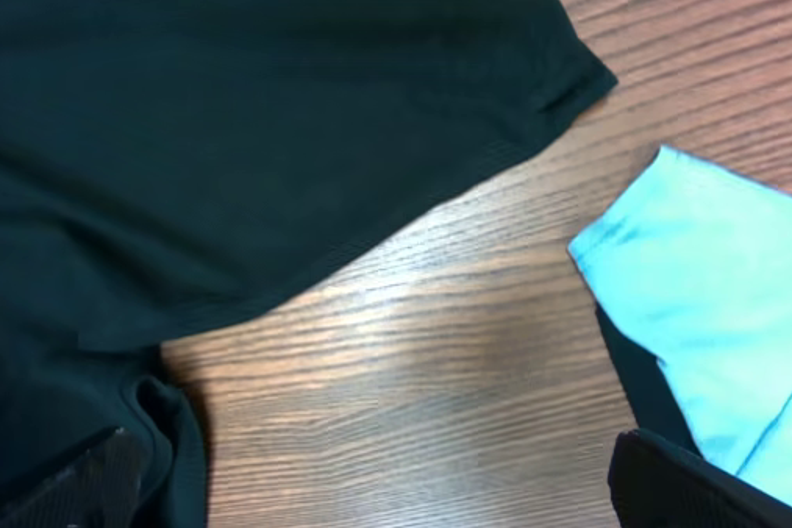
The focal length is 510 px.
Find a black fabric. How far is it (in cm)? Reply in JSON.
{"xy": [656, 413], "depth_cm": 26.3}
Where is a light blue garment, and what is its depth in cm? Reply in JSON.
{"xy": [727, 266], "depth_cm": 24.9}
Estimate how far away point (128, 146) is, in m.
0.31
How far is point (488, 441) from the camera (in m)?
0.28
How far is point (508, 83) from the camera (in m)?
0.27
